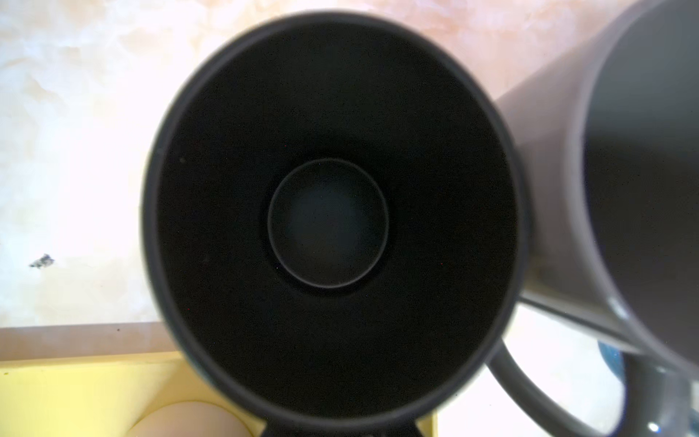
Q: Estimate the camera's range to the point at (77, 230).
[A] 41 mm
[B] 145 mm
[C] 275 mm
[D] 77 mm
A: B
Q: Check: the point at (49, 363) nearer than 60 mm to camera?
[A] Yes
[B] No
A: B
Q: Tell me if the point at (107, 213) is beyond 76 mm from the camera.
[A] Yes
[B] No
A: A
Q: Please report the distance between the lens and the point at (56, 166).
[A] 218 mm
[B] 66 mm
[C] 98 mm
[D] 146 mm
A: D
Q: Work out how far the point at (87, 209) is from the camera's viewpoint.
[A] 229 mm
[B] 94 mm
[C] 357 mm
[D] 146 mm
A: D
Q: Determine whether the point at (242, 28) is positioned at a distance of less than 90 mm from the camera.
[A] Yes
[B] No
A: B
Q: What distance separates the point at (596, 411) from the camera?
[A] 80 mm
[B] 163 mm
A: B
